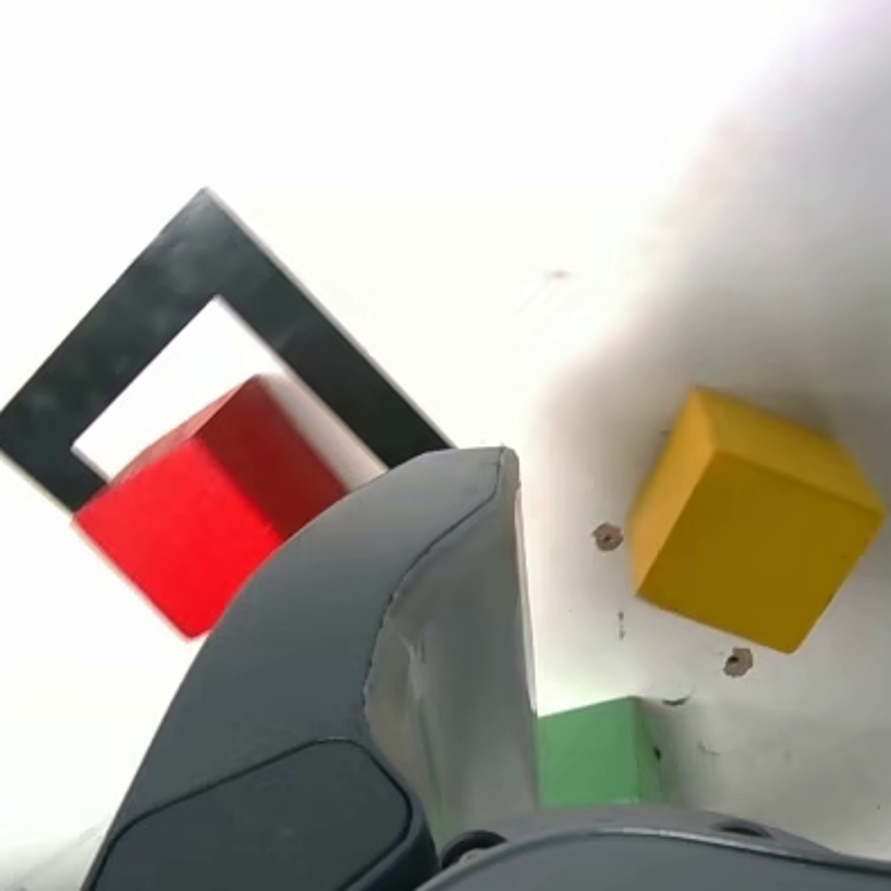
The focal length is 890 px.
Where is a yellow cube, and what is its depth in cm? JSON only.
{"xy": [756, 520], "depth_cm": 18.5}
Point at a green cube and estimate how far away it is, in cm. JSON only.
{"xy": [601, 751], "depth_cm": 24.6}
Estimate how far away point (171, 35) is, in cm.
18.5
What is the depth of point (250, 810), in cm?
7.0
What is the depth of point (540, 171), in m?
0.193
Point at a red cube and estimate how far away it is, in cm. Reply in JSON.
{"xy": [211, 502], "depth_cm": 19.4}
